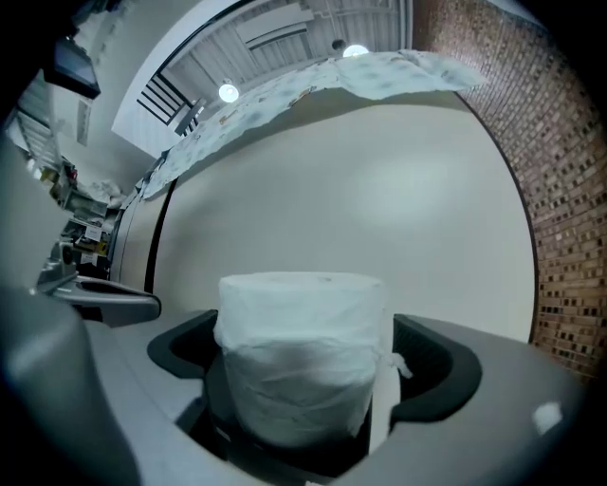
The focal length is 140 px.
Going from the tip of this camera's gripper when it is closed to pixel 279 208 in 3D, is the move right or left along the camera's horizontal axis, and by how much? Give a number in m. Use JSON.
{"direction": "left", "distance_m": 0.025}

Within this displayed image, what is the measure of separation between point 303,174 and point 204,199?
243 millimetres

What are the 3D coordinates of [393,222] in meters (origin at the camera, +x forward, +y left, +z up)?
(0.130, -0.091, 0.019)

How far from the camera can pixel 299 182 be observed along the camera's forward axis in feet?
0.609

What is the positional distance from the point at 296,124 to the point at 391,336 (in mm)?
338

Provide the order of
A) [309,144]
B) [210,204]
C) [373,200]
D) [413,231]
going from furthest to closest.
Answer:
[210,204]
[309,144]
[373,200]
[413,231]

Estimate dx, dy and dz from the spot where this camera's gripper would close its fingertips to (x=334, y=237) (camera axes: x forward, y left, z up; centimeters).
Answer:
(4.3, -4.0, 5.7)

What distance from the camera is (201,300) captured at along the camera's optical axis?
21.0cm

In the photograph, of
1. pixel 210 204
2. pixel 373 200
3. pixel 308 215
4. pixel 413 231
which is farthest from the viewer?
pixel 210 204

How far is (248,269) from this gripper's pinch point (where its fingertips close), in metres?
0.103

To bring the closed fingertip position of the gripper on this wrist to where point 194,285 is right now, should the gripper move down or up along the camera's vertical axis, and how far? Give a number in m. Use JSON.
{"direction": "down", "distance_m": 0.029}

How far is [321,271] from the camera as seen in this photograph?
14.5 centimetres

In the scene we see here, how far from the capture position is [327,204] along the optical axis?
0.162m

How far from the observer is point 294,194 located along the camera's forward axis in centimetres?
18.4

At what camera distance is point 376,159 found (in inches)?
5.97

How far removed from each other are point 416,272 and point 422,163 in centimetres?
12.8

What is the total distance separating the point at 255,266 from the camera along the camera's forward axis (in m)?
0.180

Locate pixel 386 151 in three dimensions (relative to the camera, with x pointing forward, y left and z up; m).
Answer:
(0.149, -0.106, 0.114)

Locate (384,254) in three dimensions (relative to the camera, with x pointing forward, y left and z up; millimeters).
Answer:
(126, -78, -13)

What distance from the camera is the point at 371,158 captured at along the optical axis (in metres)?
0.155

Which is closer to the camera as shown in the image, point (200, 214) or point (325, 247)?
point (325, 247)

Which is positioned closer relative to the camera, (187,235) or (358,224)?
(358,224)

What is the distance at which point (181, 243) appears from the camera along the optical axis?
279mm

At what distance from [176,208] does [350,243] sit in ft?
1.592

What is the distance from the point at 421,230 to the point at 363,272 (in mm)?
72

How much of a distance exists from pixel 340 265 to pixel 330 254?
0.60 inches

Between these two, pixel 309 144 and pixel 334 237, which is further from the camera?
pixel 309 144
